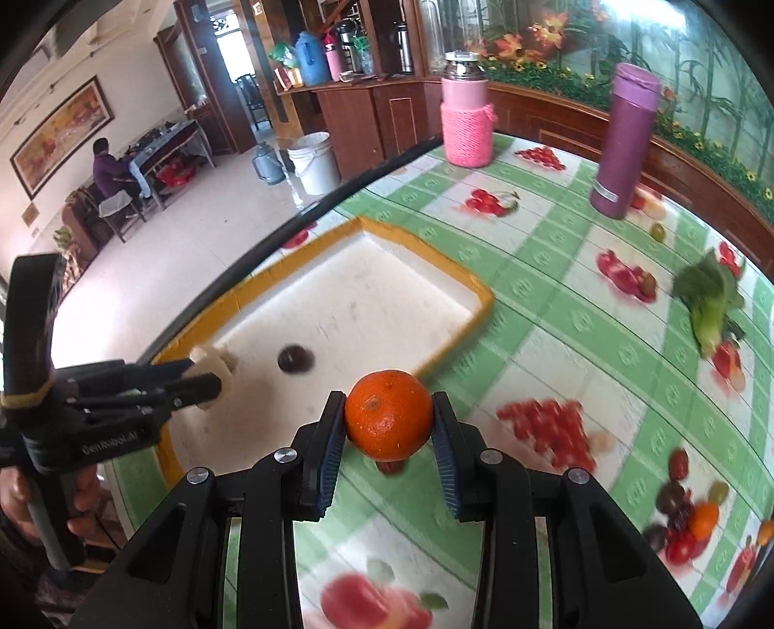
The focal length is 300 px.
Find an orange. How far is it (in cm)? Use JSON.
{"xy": [388, 409], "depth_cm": 9.8}
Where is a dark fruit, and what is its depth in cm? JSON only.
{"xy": [294, 359], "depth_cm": 23.9}
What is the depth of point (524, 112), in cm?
84.1
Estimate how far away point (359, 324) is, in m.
0.27
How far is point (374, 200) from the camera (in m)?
0.38
